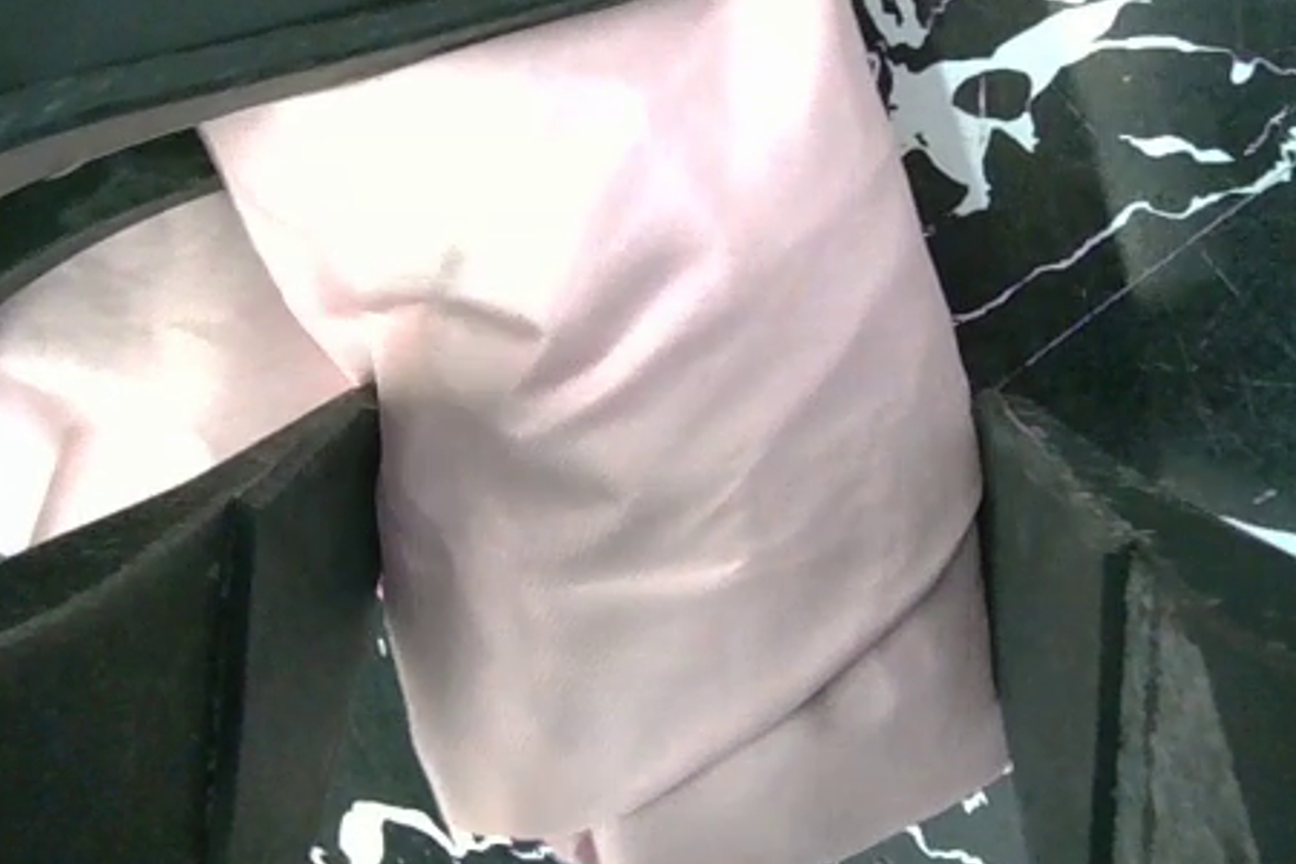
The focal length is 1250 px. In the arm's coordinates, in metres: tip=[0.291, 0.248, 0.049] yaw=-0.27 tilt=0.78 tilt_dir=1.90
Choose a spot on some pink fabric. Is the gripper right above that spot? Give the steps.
Pink fabric: pixel (565, 228)
Where the gripper would land: (676, 416)
Gap right in the image ≈ 0.005 m (measured in the arm's xy plane; from this camera angle, the point appears left of the landing spot)
Gap up in the image ≈ 0.028 m
Image right, in the arm's axes = (cos(yaw), sin(yaw)) = (cos(-0.27), sin(-0.27)) = (0.964, -0.267)
Image up, in the arm's axes = (-sin(yaw), cos(yaw)) = (0.267, 0.964)
Move = gap right × image right + gap up × image up = 0.005 × (0.964, -0.267) + 0.028 × (0.267, 0.964) = (0.012, 0.026) m
Goal = tip + move = (0.291, 0.248) + (0.012, 0.026) = (0.303, 0.274) m
Distance to move = √(0.012² + 0.026²) = 0.029 m
Lined up (within 0.02 m)? 0.029 ≥ 0.02, so no
